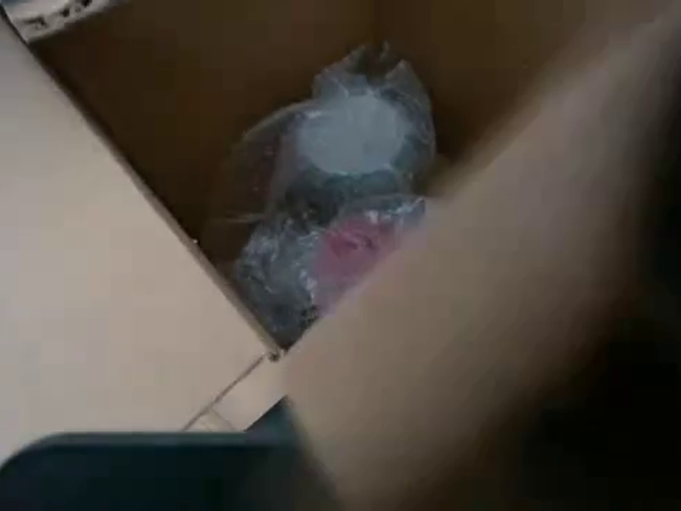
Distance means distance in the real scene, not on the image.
The segment joining the point at (x=182, y=481) and the point at (x=216, y=491) has a length of 3 millimeters.
The segment joining the point at (x=266, y=464) and the point at (x=186, y=473) has a length of 6 millimeters.
The segment joining the point at (x=13, y=477) and the point at (x=207, y=456) has a length of 15 millimeters.
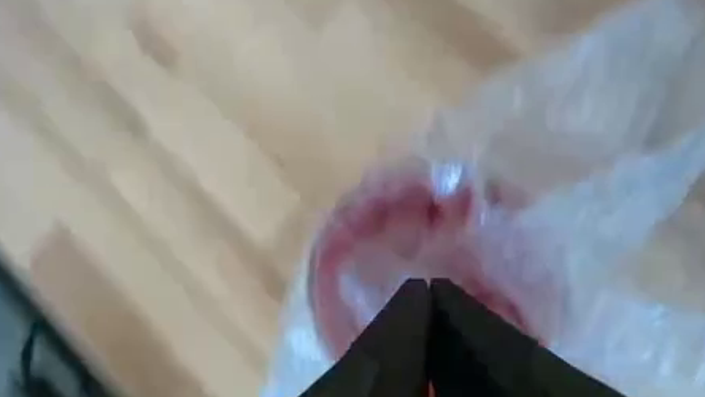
The segment joining the point at (x=696, y=246) and the point at (x=439, y=332) has a length of 214 millimeters.
The segment joining the point at (x=161, y=99) and the point at (x=299, y=43) has a length of 92 millimeters.
The segment joining the point at (x=134, y=278) and the point at (x=75, y=94) has a length of 121 millimeters.
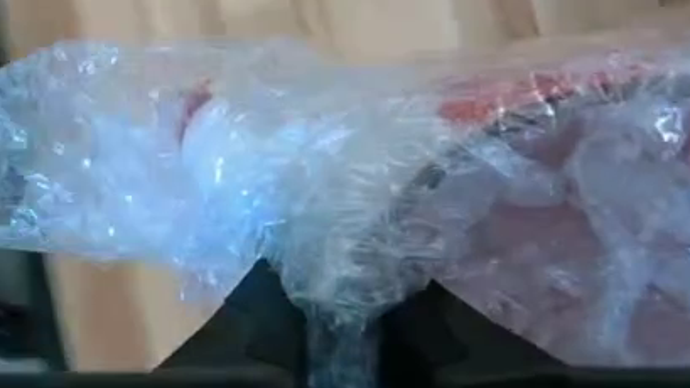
The segment joining the point at (x=508, y=19) and the point at (x=560, y=9) has a length of 30 millimeters.
The segment joining the point at (x=393, y=36) and the point at (x=331, y=54) has a length of 39 millimeters.
The segment joining the point at (x=368, y=326) and the point at (x=93, y=9) has a length of 318 millimeters.
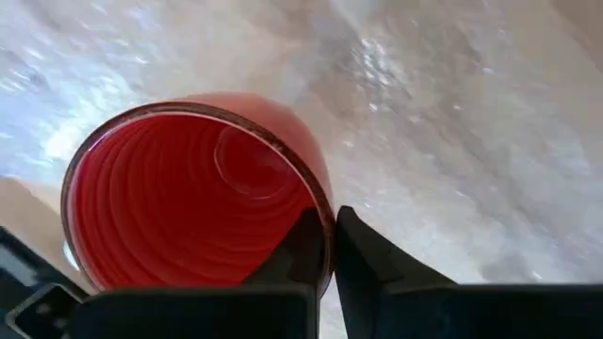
The segment joining the point at (x=529, y=39) and the point at (x=545, y=226) has a length of 129 millimeters.
The segment joining the point at (x=334, y=25) and the point at (x=500, y=34) has a length of 98 millimeters.
The segment joining the point at (x=578, y=46) and the point at (x=208, y=305) has a length of 240 millimeters.
